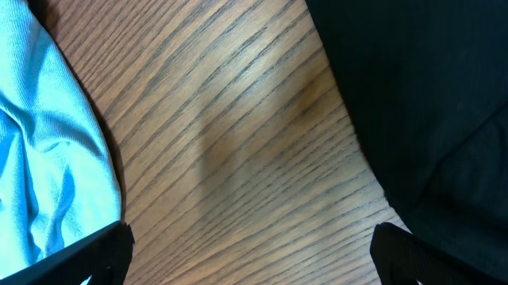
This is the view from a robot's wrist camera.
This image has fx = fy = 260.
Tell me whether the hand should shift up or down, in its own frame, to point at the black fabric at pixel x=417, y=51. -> Move up.
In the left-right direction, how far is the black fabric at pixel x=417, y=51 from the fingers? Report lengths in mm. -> That's 82 millimetres to the right.
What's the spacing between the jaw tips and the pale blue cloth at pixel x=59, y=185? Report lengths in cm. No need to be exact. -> I'd put it at 16 centimetres.
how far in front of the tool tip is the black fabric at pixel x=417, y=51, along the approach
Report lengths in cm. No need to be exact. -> 6 centimetres in the pointing direction.
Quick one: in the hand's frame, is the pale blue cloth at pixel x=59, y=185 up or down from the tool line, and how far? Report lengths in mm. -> It's 33 millimetres down in the gripper's frame.
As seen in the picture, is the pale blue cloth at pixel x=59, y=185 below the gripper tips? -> No.
